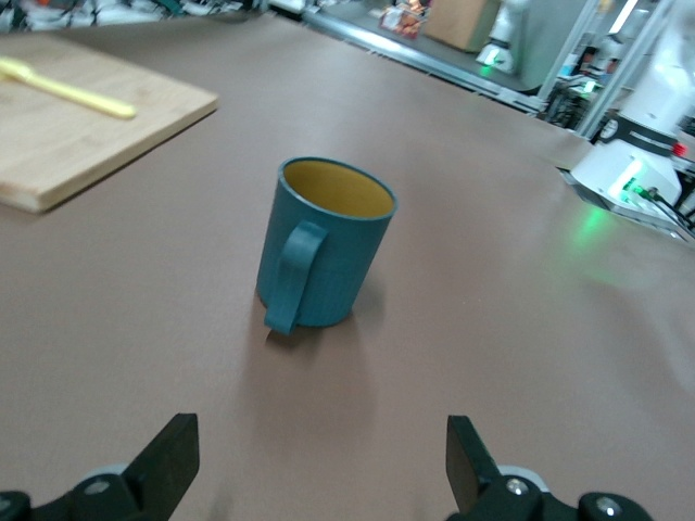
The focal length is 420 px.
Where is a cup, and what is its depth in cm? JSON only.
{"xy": [325, 254], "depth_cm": 25.3}
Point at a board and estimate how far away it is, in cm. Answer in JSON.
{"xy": [88, 119], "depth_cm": 40.2}
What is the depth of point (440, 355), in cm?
31.6
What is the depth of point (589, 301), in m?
0.467
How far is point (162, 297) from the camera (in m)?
0.276
